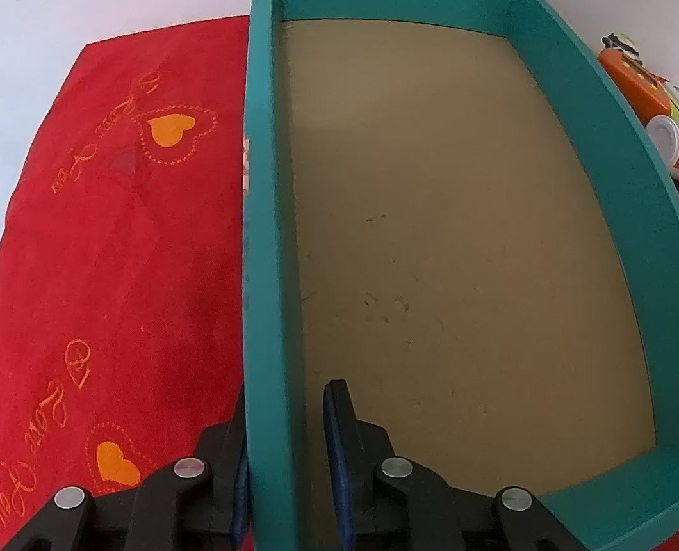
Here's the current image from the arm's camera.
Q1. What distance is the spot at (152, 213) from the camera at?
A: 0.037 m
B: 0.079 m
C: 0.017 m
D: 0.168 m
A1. D: 0.168 m

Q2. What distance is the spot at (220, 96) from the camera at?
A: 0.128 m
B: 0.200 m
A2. B: 0.200 m

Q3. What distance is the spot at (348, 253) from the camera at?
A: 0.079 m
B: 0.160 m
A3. B: 0.160 m

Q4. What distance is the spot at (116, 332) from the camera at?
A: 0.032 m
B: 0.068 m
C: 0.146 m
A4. C: 0.146 m

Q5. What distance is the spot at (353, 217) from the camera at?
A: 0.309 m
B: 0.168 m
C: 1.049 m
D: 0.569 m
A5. B: 0.168 m

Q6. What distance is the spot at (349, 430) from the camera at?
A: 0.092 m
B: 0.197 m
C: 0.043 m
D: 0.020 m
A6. A: 0.092 m

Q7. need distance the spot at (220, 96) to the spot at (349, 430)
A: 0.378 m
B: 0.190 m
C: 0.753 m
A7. B: 0.190 m

